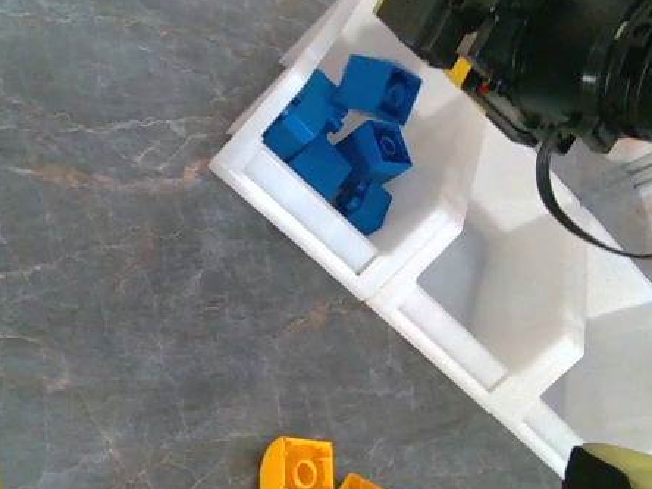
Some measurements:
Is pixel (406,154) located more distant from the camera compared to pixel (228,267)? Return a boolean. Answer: True
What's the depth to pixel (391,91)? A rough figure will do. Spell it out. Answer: Three hundred forty-eight millimetres.
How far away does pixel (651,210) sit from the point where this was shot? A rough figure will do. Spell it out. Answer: Eight hundred forty-seven millimetres.
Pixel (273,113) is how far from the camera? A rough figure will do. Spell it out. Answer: Three hundred two millimetres.
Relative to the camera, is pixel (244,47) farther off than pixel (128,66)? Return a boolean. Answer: True
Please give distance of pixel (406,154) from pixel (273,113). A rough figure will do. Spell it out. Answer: One hundred twenty millimetres.
